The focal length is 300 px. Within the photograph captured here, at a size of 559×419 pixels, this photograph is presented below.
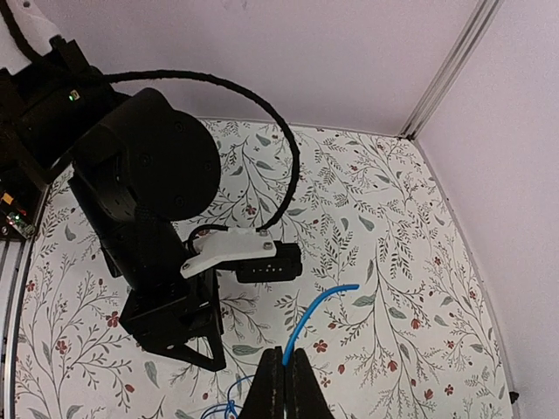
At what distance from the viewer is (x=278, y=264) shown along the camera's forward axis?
22.7cm

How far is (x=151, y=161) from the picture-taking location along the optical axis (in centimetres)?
13.0

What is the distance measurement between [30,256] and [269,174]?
1.251ft

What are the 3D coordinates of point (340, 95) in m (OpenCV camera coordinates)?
(0.124, -0.233, 0.581)

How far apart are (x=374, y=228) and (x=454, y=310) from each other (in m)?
0.192

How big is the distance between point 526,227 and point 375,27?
44.0 centimetres

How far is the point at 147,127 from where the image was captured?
0.420 feet

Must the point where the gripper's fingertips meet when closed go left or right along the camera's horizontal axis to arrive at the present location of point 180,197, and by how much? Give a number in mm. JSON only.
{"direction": "left", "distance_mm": 51}

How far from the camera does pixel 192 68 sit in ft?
1.593

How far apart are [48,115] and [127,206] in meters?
0.084

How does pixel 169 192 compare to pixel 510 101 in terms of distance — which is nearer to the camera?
pixel 169 192

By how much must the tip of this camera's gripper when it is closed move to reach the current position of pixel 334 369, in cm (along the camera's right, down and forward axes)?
(6.4, 14.3, 22.6)

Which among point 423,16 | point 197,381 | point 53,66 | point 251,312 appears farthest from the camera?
point 423,16

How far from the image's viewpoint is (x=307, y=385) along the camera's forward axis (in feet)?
0.225

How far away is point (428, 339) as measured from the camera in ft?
1.197

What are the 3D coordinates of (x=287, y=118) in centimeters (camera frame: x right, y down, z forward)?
(1.5, -19.2, 61.9)

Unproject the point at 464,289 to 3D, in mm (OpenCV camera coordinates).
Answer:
(312, 139, 427)

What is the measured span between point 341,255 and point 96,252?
0.335 m

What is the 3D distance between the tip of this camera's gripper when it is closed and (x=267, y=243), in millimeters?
136

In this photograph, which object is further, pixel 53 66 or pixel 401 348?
pixel 401 348

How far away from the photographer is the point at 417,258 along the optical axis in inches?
17.40

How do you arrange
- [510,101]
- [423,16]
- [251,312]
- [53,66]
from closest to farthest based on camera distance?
[53,66] < [251,312] < [510,101] < [423,16]

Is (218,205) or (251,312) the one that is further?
(218,205)

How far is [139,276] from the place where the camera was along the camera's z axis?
19.7cm

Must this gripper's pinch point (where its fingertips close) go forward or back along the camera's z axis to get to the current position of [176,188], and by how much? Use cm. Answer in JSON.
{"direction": "forward", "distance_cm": 4.7}

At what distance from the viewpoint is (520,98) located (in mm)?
378

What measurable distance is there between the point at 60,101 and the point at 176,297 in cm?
15.2
